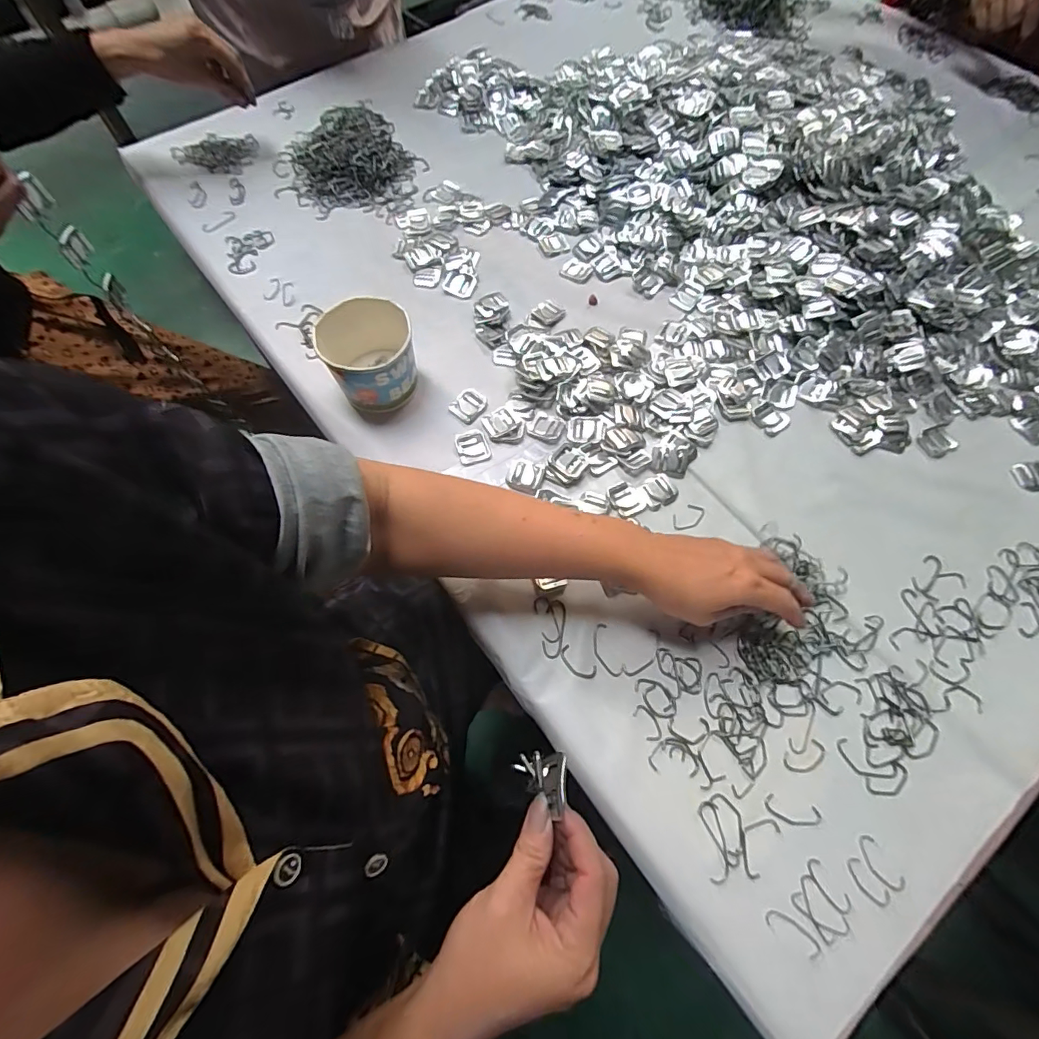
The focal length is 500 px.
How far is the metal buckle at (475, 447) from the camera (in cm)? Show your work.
Edge pixels: (467, 430), (478, 464)
Physical span ≈ 3.6 cm
Span in pixels = √((478 - 467)² + (464 - 430)²) = 36 px
Depth = focal length · physical span / span in pixels = 500 · 3.6 / 36 = 50.0 cm
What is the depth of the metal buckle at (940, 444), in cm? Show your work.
Edge pixels: (925, 428), (947, 455)
Physical span ≈ 3.5 cm
Span in pixels = √((947 - 925)² + (455 - 428)²) = 35 px
Depth = focal length · physical span / span in pixels = 500 · 3.5 / 35 = 50.0 cm
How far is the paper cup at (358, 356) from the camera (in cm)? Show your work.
Edge pixels: (365, 297), (365, 413)
Physical span ≈ 11.8 cm
Span in pixels = 413 - 297 = 116 px
Depth = focal length · physical span / span in pixels = 500 · 11.8 / 116 = 50.9 cm
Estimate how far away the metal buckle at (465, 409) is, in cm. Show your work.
Edge pixels: (480, 393), (456, 418)
Physical span ≈ 3.7 cm
Span in pixels = √((480 - 456)² + (418 - 393)²) = 35 px
Depth = focal length · physical span / span in pixels = 500 · 3.7 / 35 = 52.9 cm
